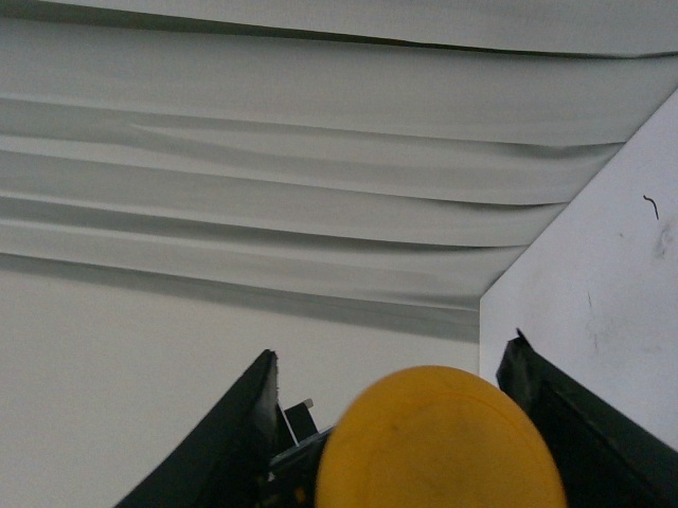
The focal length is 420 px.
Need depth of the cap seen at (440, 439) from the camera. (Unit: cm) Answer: 6.6
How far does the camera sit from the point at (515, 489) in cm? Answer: 6.4
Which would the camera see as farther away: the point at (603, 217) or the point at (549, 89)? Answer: point at (603, 217)
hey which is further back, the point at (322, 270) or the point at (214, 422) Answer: point at (322, 270)
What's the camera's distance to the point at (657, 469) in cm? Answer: 6.1
